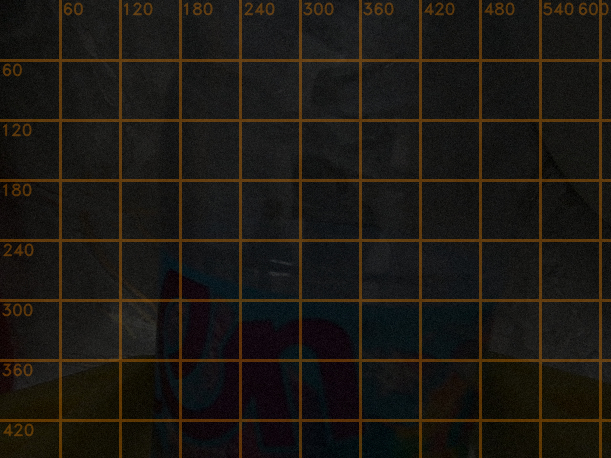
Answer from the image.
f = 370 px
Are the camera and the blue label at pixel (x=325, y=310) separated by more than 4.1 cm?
yes
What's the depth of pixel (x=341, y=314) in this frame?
5.4 cm
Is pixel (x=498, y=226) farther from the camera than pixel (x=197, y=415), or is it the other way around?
pixel (x=498, y=226)
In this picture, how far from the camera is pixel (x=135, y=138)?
10.9 cm
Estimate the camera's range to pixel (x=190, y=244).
11.2 cm
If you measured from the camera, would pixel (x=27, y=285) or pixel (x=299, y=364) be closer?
pixel (x=299, y=364)
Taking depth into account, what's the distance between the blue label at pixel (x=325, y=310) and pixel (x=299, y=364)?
0.9 cm
